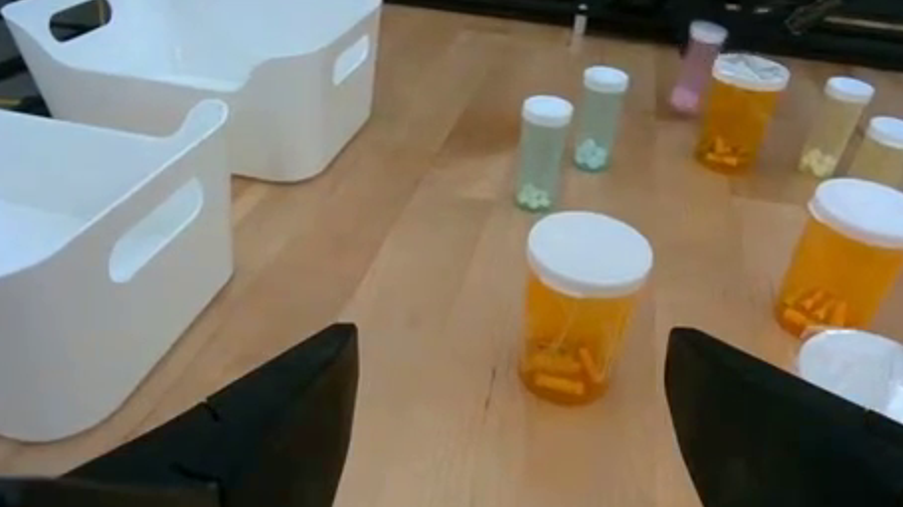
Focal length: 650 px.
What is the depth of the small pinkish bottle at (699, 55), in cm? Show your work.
Real span ≈ 7.2 cm
Endpoints: (681, 113), (711, 22)
Span in pixels = √((711 − 681)² + (113 − 22)²) = 96 px
Depth = focal length × real span ÷ span in pixels = 650 × 7.2 ÷ 96 = 48.8 cm
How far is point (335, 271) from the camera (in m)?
0.327
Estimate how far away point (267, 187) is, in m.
0.387
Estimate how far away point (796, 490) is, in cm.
7.1
